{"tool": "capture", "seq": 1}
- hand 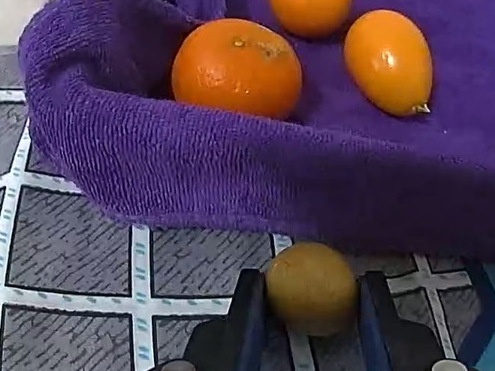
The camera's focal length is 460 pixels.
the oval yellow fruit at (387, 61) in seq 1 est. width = 0.030 metres
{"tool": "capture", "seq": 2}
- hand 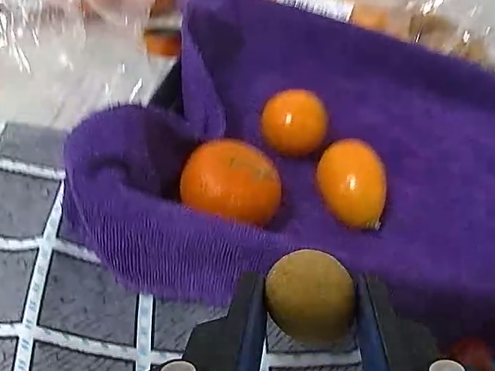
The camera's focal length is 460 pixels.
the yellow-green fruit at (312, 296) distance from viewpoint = 0.107 metres
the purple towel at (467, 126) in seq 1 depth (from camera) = 0.177 metres
